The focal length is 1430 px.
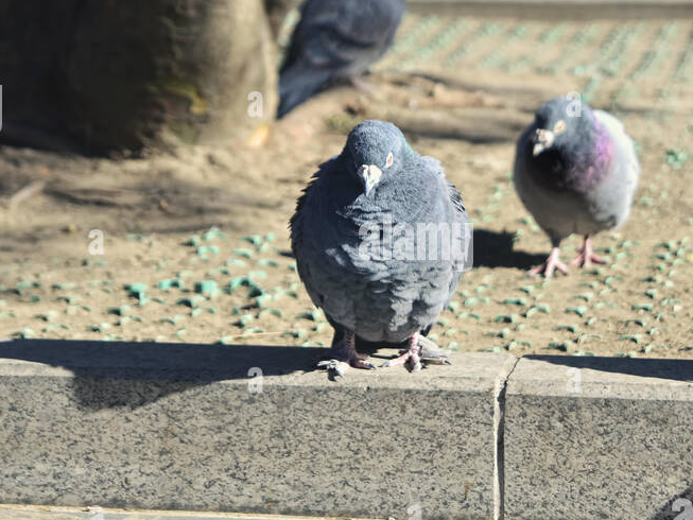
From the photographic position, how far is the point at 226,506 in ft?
14.2

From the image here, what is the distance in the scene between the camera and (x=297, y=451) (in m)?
4.25

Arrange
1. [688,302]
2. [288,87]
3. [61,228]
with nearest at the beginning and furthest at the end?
[688,302] < [61,228] < [288,87]

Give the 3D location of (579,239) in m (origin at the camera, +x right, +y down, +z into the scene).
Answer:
(1.06, -0.09, 6.44)

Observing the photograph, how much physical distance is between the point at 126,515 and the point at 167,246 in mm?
2093

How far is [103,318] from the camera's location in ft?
18.0

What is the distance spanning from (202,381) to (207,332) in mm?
1078

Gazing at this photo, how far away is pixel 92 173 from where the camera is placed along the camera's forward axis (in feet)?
22.9

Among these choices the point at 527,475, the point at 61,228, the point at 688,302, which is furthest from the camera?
the point at 61,228

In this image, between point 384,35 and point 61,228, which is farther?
point 384,35

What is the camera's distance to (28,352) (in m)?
4.49

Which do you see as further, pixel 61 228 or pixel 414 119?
pixel 414 119

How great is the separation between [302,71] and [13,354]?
389cm

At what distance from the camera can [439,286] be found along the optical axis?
166 inches

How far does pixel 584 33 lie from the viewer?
1039 centimetres

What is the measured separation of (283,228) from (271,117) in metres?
1.19

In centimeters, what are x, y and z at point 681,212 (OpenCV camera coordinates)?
(154, -22, 652)

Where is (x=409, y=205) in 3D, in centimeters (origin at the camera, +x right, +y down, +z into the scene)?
(18, -16, 411)

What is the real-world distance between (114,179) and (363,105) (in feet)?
5.57

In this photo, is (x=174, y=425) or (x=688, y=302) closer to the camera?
(x=174, y=425)

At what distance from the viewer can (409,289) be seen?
13.6 ft

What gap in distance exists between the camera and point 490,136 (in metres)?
7.80

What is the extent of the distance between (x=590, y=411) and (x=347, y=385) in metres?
0.71
